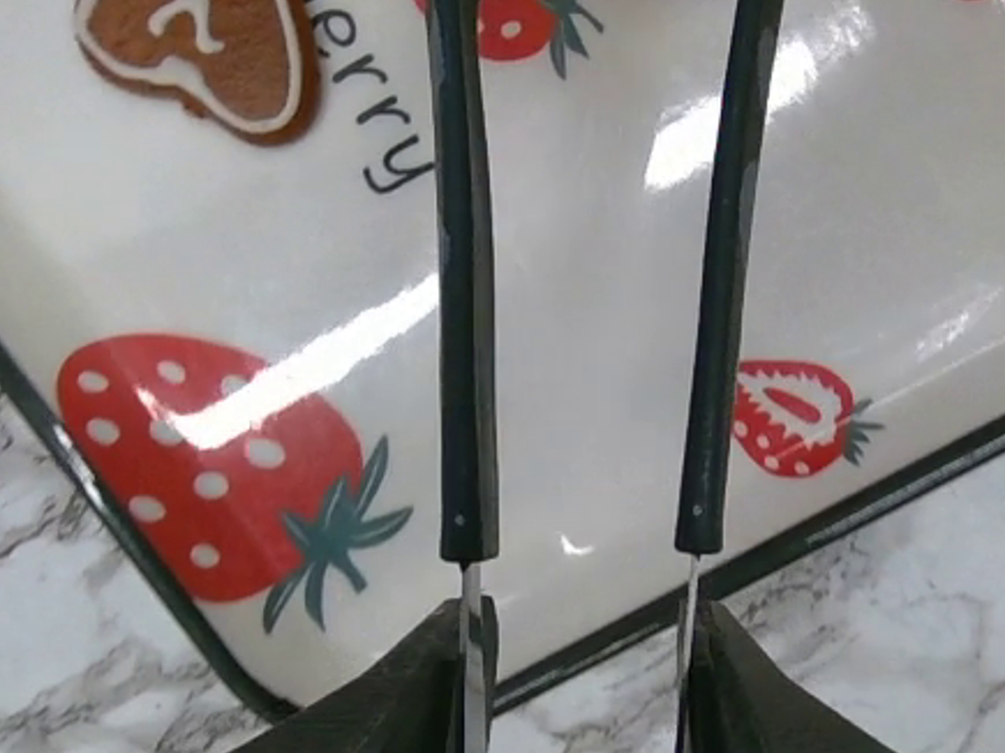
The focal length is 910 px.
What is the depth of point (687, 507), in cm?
12.2
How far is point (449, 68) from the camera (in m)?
0.110
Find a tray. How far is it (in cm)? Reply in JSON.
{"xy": [971, 234], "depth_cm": 22.4}
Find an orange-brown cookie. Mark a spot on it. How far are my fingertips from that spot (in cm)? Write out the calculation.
Where the fingertips would meet: pixel (585, 620), depth ≈ 14.9 cm
Orange-brown cookie: pixel (199, 21), depth ≈ 19.2 cm
Forward = object depth − fingertip depth = 19.2 − 14.9 = 4.3 cm
Right of the fingertips ≈ -8.5 cm
Down from the fingertips ≈ -12.2 cm
Straight-line distance = √(forward² + right² + down²) = √(4.3² + (-8.5)² + (-12.2)²) = 15.5 cm
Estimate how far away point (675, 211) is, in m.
0.217
